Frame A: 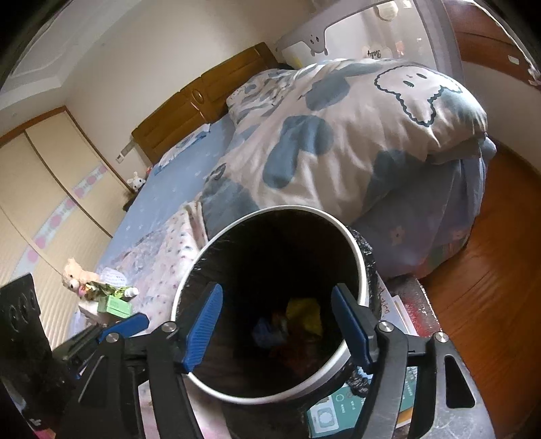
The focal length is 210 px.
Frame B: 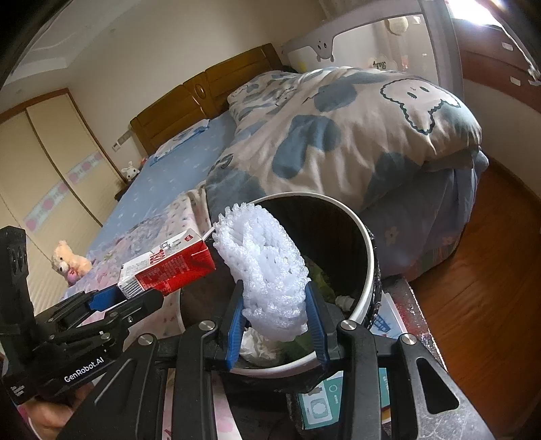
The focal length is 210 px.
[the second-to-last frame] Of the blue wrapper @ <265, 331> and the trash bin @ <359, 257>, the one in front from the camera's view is the trash bin.
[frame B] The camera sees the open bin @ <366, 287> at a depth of 13.4 cm.
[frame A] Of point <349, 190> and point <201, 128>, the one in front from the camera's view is point <349, 190>.
